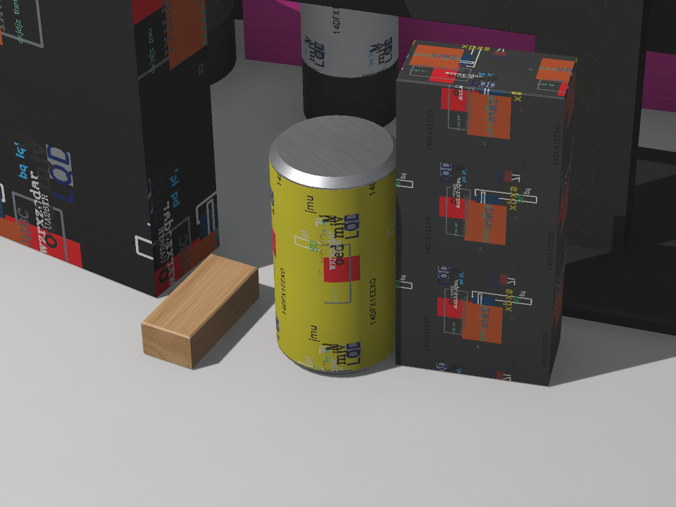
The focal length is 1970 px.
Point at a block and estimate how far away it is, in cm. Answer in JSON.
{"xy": [200, 310], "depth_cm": 103.3}
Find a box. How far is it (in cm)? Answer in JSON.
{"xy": [482, 208], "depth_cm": 95.9}
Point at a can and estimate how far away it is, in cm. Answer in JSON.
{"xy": [334, 243], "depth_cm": 97.0}
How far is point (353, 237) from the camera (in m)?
0.969
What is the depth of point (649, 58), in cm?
121.7
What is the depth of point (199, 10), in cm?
102.8
